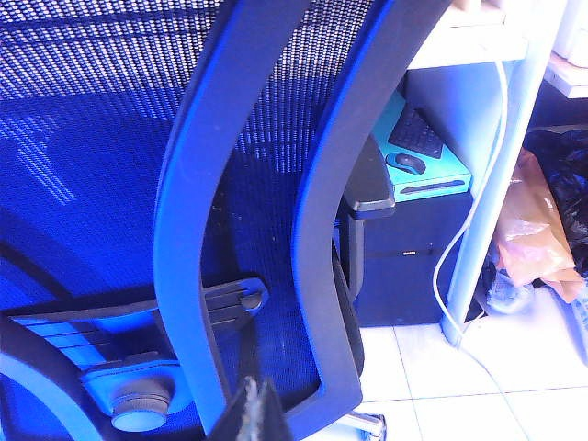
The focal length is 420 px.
Operator: Tell me the distance from the camera to point (x=72, y=159).
Robot: It's about 275 mm away.
Operator: Please estimate how far point (x=135, y=74) lies from point (x=50, y=392).
Robot: The distance is about 275 mm.
Operator: From the camera's point of view, is point (x=50, y=392) more than 500 mm away? Write 1 for yes and 0 for no.
Robot: 0
Operator: From this vantage point, how far off is point (x=557, y=152)?
Robot: Point (x=557, y=152) sits about 1157 mm away.
Operator: Is point (x=533, y=232) further back in the scene than point (x=135, y=74)? Write 1 for yes and 0 for no.
Robot: 1
Operator: Which object lies further away from the lens, point (x=84, y=82) or point (x=378, y=317)?
Robot: Point (x=378, y=317).
